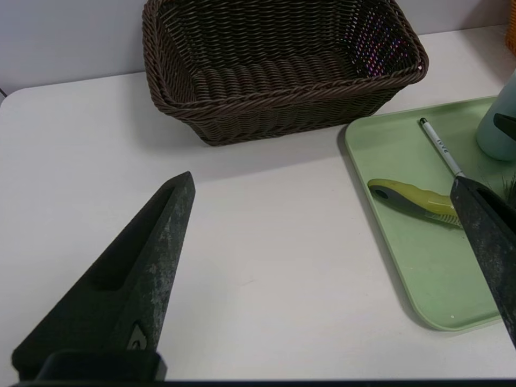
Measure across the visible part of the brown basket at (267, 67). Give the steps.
True span ≈ 29.1 cm
Edges: (146, 72), (425, 72)
Span in pixels = 425 - 146 = 279 px
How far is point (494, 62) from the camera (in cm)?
53.5
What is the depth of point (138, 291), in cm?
7.5
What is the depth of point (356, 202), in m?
0.395
